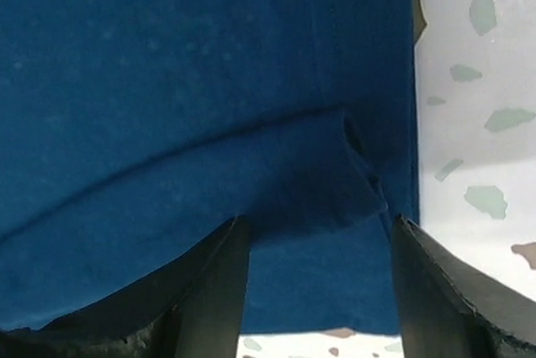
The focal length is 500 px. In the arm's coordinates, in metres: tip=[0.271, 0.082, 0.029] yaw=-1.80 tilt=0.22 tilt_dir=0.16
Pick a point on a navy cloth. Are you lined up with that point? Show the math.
Navy cloth: at (149, 35)
Spot straight below the gripper: (319, 215)
Error right in the picture ≈ -0.047 m
Error up in the picture ≈ 0.051 m
Picture right, in the arm's axes = (cos(yaw), sin(yaw)) = (cos(-1.80), sin(-1.80)) = (-0.227, -0.974)
Picture up, in the arm's axes = (-sin(yaw), cos(yaw)) = (0.974, -0.227)
Move = error right × picture right + error up × picture up = -0.047 × (-0.227, -0.974) + 0.051 × (0.974, -0.227) = (0.060, 0.034) m
New position = tip + move = (0.271, 0.082) + (0.060, 0.034) = (0.331, 0.116) m
Length of the move = √(0.060² + 0.034²) = 0.069 m
Lined up (within 0.02 m)? 0.069 ≥ 0.02, so no
